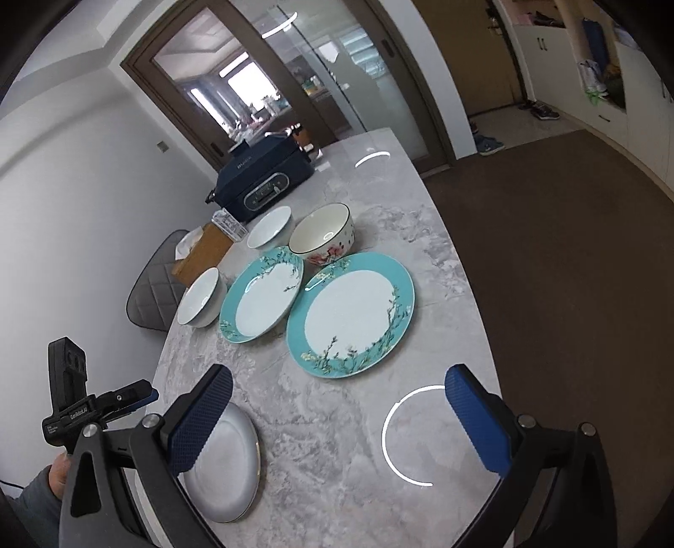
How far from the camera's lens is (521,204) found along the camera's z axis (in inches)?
44.60

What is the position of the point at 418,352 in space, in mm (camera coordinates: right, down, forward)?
(93, 68, 282)

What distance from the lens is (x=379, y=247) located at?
0.40m

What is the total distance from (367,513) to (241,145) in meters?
0.94

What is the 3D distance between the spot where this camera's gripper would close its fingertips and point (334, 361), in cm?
18.8

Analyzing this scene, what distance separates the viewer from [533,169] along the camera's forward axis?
122.2 centimetres

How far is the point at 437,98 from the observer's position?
4.267 feet

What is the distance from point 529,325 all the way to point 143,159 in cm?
223.7

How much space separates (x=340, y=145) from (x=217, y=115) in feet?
4.45

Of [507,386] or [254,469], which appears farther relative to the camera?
[507,386]

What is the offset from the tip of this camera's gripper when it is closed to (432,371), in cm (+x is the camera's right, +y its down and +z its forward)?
(10.3, 4.9, 13.1)

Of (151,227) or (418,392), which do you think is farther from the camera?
(151,227)

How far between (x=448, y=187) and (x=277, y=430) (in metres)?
1.73

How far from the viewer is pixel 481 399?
0.08m

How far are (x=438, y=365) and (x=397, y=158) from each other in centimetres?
51.8

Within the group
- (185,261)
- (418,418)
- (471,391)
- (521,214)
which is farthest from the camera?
(521,214)

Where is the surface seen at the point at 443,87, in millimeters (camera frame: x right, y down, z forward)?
(719, -1386, 1235)

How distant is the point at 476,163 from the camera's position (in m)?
1.53

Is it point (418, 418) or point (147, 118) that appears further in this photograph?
point (147, 118)

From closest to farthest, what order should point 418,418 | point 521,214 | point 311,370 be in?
point 418,418 < point 311,370 < point 521,214

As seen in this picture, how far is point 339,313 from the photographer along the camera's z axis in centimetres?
36.0

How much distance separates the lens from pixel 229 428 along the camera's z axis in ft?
1.14

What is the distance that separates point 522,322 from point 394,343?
855 mm

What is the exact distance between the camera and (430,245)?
0.35 m

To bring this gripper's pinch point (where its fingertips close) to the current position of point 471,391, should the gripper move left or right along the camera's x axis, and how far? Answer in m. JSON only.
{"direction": "right", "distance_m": 0.050}

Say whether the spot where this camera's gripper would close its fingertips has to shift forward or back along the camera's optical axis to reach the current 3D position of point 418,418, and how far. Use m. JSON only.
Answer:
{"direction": "forward", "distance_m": 0.109}

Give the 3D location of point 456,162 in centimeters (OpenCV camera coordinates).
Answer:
(89.5, -98.4, 163.8)
